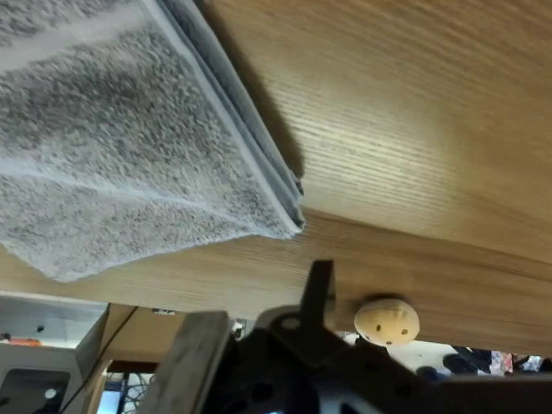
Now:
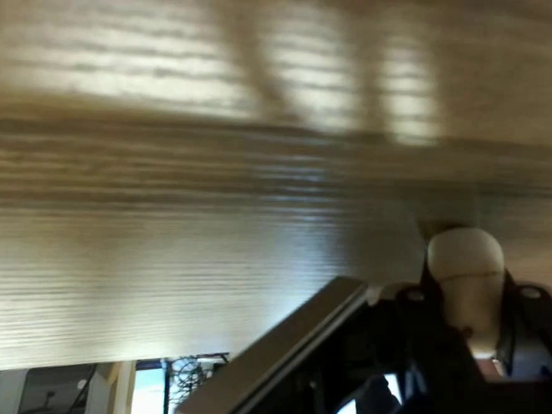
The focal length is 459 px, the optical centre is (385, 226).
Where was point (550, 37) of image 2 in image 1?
[536, 241]
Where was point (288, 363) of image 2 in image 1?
on the gripper
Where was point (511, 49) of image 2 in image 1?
[525, 242]
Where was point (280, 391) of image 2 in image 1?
on the gripper
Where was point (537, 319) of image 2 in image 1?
on the gripper
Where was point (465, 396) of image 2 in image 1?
on the gripper
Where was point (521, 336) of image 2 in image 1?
on the gripper
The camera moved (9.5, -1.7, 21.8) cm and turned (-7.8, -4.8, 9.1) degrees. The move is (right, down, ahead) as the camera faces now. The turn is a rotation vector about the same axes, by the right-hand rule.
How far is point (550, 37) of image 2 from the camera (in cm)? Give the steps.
Same point in image 1: (536, 241)
Lens distortion: small
Corrected for the turn = (536, 241) rotated by (7.8, 4.8, -9.1) degrees = (577, 150)
Parallax in y = 150 - 37 = 113 px
Pixels from centre = 150 - 226 = -76 px
Depth = (focal length × move down - pixels from centre × move ahead) / parallax = (459 × (-1.7) - (-76) × 21.8) / 113 = (-780.3 - (-1656.8)) / 113 = 876.5 / 113 = 7.8 cm
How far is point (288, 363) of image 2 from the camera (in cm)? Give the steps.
Same point in image 1: it moves with the camera, so can't triangulate
Estimated depth ≈ 9.7 cm
